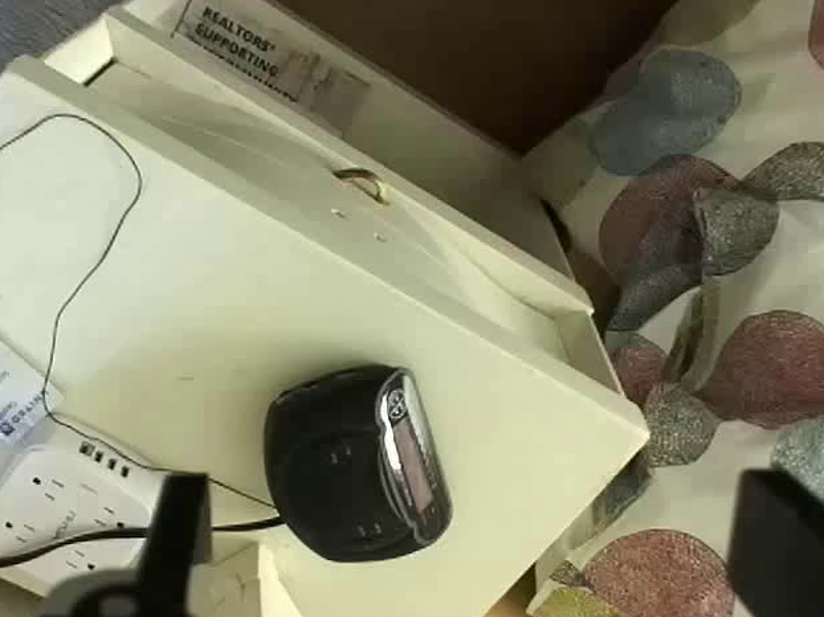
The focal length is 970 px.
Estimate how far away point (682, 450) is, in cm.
76.1
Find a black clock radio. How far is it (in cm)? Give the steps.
Pixel: (357, 481)
Endpoints: (271, 491), (432, 446)
Apparent size = sqrt((432 - 271)**2 + (491 - 446)**2) = 167 px
Actual size ~ 10.6 cm
Distance from the camera = focal length * actual size / apparent size = 970 * 10.6 / 167 = 61.6 cm
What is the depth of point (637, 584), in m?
0.76
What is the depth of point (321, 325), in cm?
60.7
